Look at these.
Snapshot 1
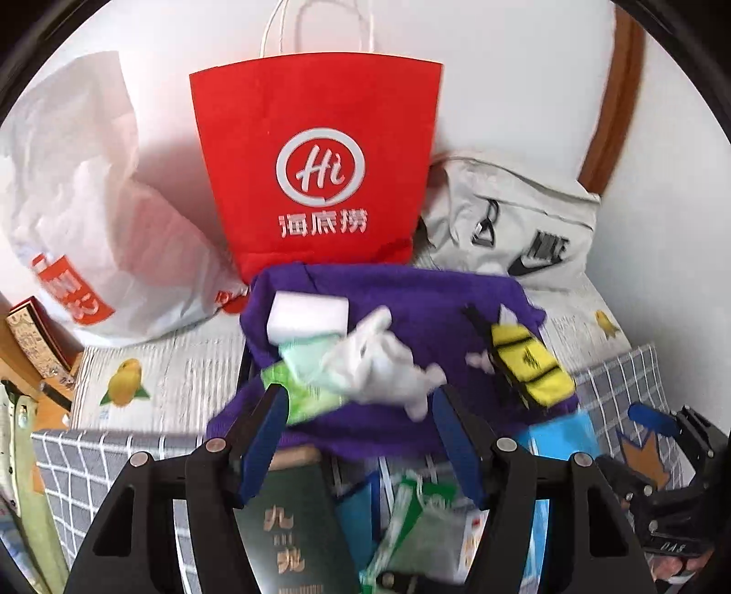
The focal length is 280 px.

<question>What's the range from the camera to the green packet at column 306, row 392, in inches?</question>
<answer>9 inches</answer>
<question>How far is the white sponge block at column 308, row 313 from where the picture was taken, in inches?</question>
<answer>11 inches</answer>
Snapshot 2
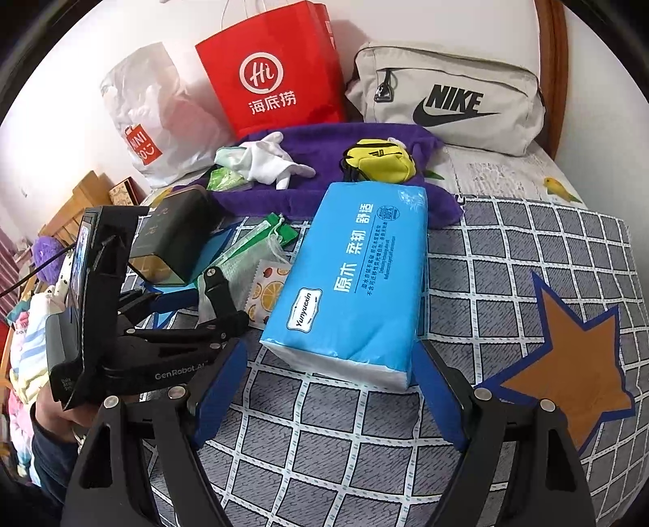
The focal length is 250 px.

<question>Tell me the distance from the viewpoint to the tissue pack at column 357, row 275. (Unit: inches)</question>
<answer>6 inches</answer>
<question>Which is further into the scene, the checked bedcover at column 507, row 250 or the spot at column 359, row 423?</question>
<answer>The checked bedcover at column 507, row 250</answer>
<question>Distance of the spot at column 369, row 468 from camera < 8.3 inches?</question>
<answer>Yes</answer>
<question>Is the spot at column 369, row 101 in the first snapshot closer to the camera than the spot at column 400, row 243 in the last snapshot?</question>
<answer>No</answer>
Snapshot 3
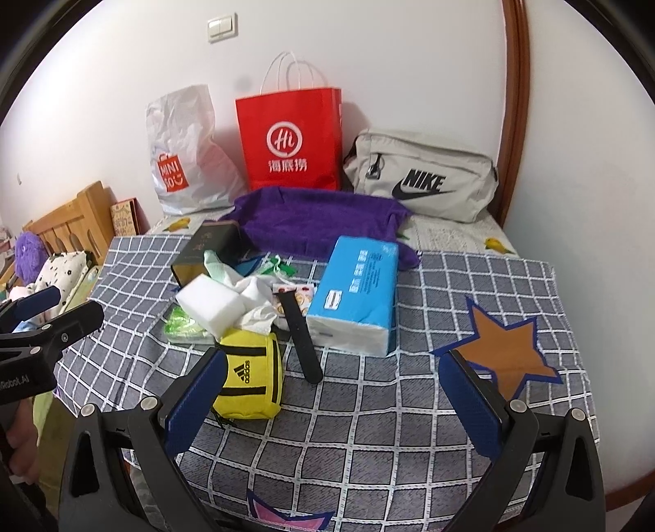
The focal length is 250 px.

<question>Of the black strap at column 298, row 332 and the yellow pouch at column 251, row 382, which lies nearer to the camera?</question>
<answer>The yellow pouch</answer>
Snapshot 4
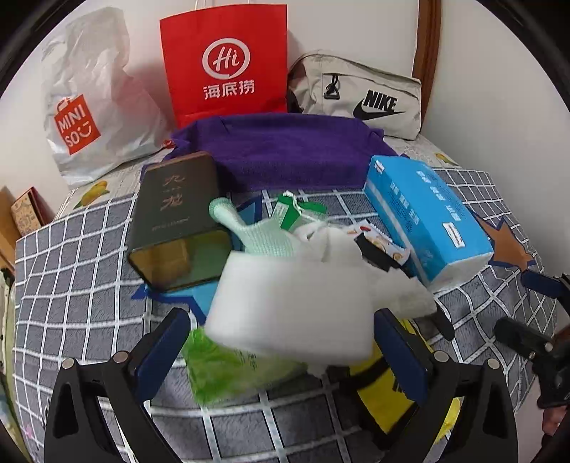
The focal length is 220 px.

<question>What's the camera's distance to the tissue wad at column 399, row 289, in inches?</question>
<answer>5 inches</answer>
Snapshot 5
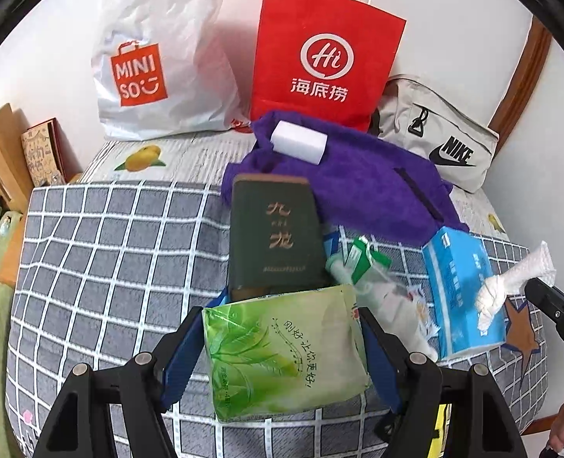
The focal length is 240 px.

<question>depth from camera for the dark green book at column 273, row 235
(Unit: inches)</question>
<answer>7 inches</answer>
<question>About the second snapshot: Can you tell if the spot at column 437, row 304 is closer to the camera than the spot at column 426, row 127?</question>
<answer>Yes</answer>
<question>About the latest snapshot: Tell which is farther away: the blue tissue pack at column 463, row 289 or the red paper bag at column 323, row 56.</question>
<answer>The red paper bag</answer>
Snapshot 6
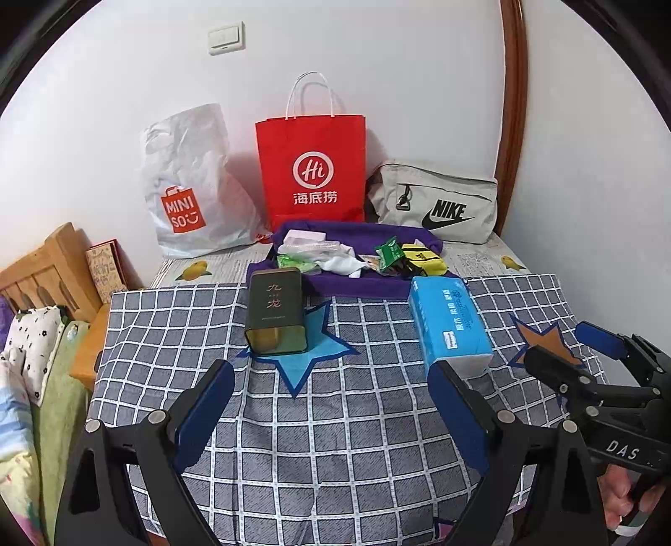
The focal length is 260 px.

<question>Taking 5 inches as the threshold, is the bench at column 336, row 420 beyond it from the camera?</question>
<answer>Yes</answer>
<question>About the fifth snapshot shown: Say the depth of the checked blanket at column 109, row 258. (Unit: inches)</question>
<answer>8 inches</answer>
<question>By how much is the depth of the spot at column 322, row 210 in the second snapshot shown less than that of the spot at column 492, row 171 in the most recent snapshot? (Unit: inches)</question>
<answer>18 inches</answer>
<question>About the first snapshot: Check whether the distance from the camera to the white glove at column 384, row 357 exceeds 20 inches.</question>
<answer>No</answer>
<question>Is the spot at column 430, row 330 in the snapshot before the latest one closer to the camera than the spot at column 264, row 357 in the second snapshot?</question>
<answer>No</answer>
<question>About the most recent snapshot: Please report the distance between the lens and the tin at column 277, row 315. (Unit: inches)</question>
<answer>13 inches</answer>
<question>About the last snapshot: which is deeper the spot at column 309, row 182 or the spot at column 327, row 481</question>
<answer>The spot at column 309, row 182</answer>
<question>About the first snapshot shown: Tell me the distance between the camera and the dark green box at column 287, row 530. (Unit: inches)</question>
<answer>6 inches</answer>
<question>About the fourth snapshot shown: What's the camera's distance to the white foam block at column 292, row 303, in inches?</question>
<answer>4 inches</answer>
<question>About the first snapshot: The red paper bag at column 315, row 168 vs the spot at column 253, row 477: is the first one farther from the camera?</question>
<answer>Yes</answer>
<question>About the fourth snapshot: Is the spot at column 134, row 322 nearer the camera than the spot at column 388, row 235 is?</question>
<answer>Yes</answer>
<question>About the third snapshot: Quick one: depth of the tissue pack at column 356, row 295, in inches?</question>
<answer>11 inches</answer>
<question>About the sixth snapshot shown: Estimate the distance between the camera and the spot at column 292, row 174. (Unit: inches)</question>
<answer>20 inches</answer>
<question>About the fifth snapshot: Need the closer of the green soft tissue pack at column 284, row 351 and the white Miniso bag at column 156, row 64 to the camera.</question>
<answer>The green soft tissue pack</answer>
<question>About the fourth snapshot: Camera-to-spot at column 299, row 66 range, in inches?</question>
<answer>14 inches</answer>
